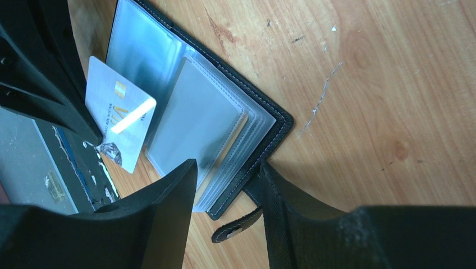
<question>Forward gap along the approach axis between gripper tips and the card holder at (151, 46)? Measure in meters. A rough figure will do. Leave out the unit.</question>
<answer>0.07</answer>
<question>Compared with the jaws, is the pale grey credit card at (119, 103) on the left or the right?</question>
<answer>left</answer>
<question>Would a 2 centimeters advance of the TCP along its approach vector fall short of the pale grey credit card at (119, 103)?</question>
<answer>yes</answer>
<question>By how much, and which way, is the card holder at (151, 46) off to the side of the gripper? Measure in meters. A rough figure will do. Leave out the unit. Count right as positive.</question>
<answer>-0.05</answer>
